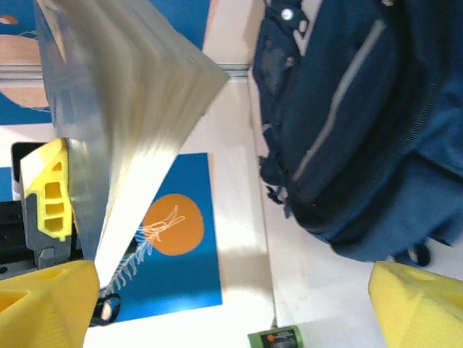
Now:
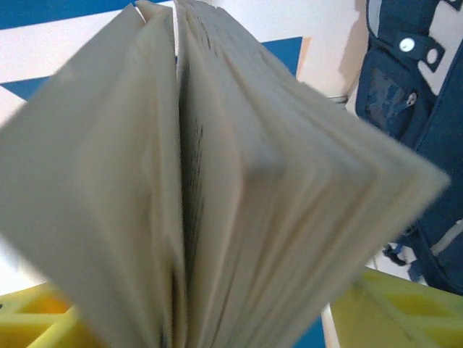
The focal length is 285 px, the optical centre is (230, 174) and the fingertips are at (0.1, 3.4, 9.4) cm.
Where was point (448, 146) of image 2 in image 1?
[306, 97]
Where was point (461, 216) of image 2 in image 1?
[308, 147]
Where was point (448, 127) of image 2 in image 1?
[306, 82]
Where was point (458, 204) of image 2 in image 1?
[307, 139]
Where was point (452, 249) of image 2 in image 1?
[303, 173]
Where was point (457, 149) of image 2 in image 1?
[310, 98]
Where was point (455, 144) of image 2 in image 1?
[309, 95]
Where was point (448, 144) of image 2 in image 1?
[306, 96]
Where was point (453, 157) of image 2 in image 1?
[307, 105]
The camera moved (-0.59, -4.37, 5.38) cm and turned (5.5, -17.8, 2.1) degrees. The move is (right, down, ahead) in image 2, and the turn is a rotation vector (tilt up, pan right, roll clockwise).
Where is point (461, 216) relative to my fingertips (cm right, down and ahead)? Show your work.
Match in image 1: (308, 147)
Lens distortion: small
With the camera's turn undone = (308, 147) rotated by (-5.5, 17.8, -2.1) degrees = (414, 168)
Parallax in y = 168 - 216 = -48 px
Pixels from centre = 168 - 174 = -6 px
Depth = (focal length × move down - pixels from centre × move ahead) / parallax = (285 × (-4.37) - (-6) × 5.38) / (-48) = (-1245.45 - (-32.28)) / (-48) = -1213.17 / (-48) = 25.3 cm
Right of the camera ≈ 20.8 cm
Down from the camera ≈ 3.8 cm
From the fingertips = (right, down, depth) - fingertips = (20.8, 3.8, 25.3) - (0.1, 3.4, 9.4) = (20.7, 0.4, 15.9) cm
Between the fingers? no
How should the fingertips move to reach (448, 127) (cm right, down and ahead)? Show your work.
Match in image 1: (306, 82)
Lens distortion: small
With the camera's turn undone = (306, 82) rotated by (-5.5, 17.8, -2.1) degrees = (406, 96)
Parallax in x = 406 - 448 = -42 px
Pixels from centre = 406 - 230 = 176 px
Depth = (focal length × move right - pixels from centre × move ahead) / parallax = (285 × (-0.59) - 176 × 5.38) / (-42) = (-168.15 - 946.88) / (-42) = -1115.03 / (-42) = 26.5 cm
Right of the camera ≈ 20.5 cm
Down from the camera ≈ -4.4 cm
From the fingertips = (right, down, depth) - fingertips = (20.5, -4.4, 26.5) - (0.1, 3.4, 9.4) = (20.4, -7.8, 17.1) cm
Between the fingers? no
